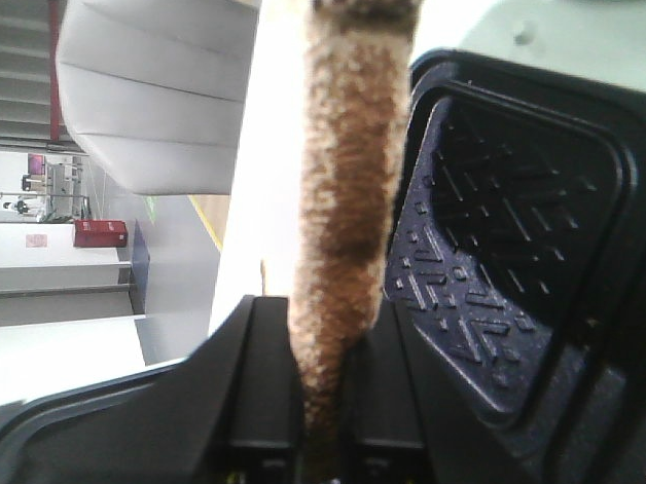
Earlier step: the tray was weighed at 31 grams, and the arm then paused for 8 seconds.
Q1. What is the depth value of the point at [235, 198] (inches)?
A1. 23.4 inches

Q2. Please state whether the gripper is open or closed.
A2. Closed around an item

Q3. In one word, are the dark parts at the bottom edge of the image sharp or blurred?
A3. Blurred

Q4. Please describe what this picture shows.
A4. A long, brown, rough-textured item resembling a bread crust is seen upright at the dark gripper, with a black textured tray to the right and a room with grey padded furniture in the background.

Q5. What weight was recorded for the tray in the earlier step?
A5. The tray was recorded as weighing 31 grams.

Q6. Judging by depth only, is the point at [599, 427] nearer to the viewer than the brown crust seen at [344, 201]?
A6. no

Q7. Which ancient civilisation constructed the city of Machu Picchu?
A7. Machu Picchu was constructed by the Inca civilisation.

